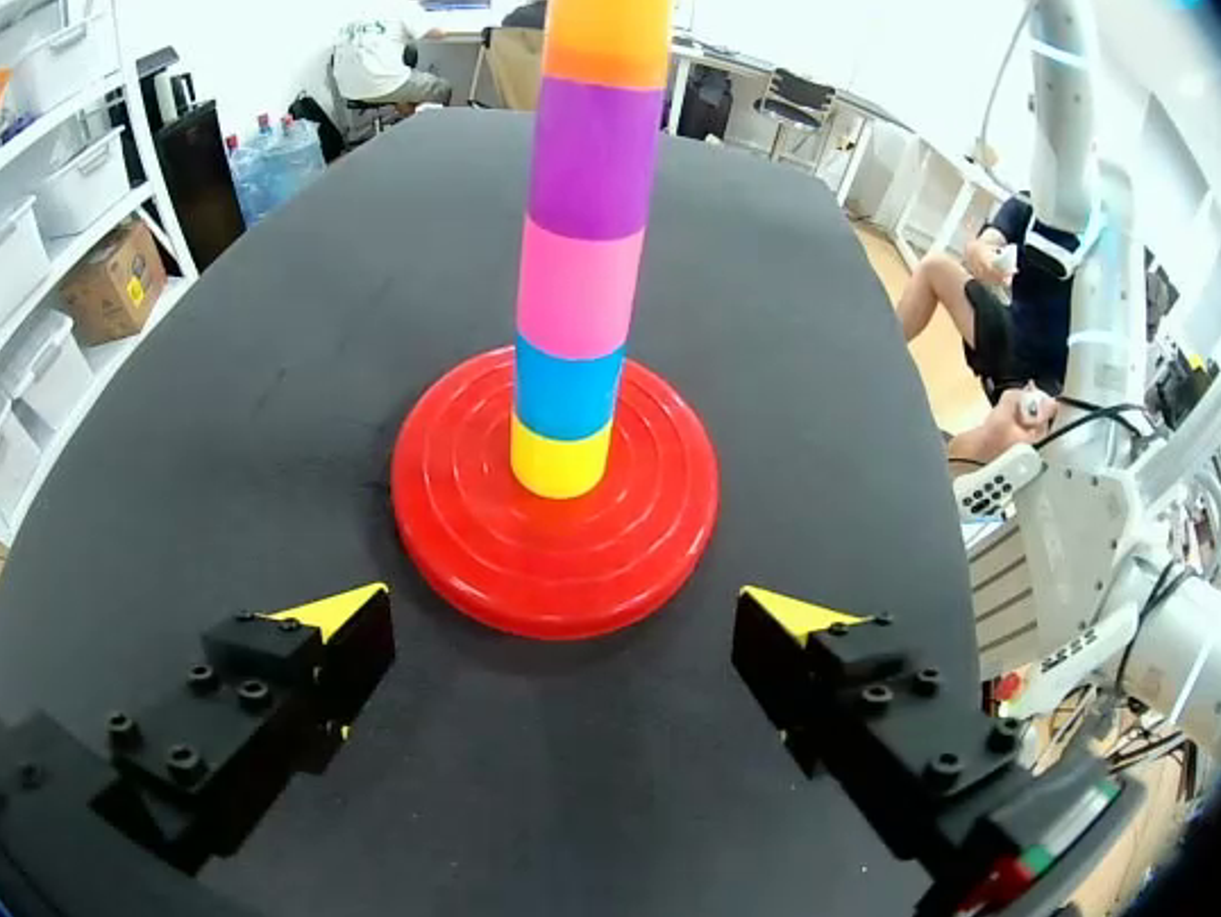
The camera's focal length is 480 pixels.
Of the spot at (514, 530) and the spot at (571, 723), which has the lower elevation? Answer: The spot at (571, 723).
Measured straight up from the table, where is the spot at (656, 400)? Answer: 24 mm.
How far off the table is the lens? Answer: 222 mm.
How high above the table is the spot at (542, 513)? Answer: 23 mm.
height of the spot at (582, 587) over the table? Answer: 21 mm.
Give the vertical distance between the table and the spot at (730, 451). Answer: 0 mm.
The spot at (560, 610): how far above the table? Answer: 20 mm.
